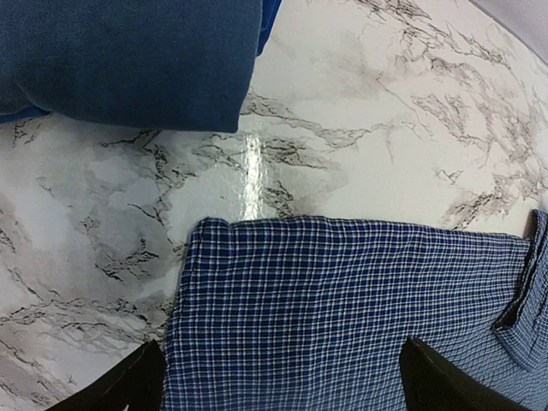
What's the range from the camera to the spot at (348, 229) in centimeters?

around 16.4 centimeters

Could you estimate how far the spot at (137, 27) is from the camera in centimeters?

around 8.1 centimeters

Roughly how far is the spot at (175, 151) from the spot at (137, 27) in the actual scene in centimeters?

around 7.1 centimeters

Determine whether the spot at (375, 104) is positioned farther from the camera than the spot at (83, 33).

yes

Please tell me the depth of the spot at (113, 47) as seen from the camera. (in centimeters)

around 8.0 centimeters

